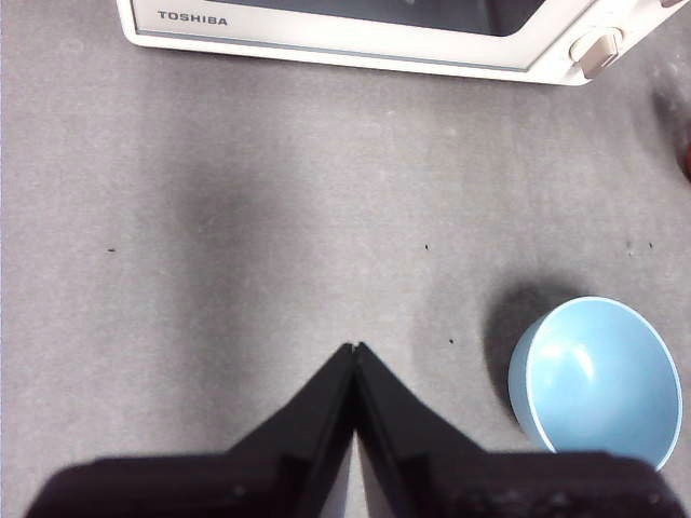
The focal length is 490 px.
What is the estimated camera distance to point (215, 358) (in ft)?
1.029

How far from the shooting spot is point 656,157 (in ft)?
1.536

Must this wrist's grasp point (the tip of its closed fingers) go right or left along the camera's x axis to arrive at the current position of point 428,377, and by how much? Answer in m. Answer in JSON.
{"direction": "right", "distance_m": 0.052}

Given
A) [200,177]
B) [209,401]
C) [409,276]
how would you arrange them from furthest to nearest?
[409,276] → [200,177] → [209,401]

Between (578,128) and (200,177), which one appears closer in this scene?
(200,177)

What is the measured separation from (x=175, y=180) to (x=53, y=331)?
121mm

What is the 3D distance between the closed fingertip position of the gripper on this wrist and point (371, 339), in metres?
0.224

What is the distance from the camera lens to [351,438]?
11.6 centimetres

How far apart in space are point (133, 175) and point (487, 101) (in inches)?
11.59

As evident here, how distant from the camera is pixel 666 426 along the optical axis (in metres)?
0.339

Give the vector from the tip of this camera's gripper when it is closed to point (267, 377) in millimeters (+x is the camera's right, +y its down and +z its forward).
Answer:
(-57, 47, 196)

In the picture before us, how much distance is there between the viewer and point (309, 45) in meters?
0.347

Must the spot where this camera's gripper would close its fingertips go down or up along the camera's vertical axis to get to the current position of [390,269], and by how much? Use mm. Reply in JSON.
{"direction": "up", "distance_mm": 23}

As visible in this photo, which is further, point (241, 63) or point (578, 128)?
point (578, 128)

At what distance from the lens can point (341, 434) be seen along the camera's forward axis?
100mm

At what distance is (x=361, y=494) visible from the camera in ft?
1.033

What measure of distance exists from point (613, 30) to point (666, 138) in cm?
17.8

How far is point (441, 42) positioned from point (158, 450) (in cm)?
33.1

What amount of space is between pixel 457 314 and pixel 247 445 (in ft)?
0.995

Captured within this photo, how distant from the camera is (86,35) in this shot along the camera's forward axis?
1.141 feet

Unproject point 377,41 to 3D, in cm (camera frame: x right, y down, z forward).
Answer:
(1.7, -15.5, 34.9)

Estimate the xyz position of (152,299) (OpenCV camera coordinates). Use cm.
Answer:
(-12.8, 2.5, 31.3)

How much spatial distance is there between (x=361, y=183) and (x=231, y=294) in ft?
0.421

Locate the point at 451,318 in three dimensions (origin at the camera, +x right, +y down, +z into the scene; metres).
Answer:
(0.073, 0.044, 0.367)

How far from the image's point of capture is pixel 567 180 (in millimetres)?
431

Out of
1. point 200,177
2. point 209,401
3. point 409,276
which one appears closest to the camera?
point 209,401

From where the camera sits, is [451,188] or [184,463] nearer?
[184,463]
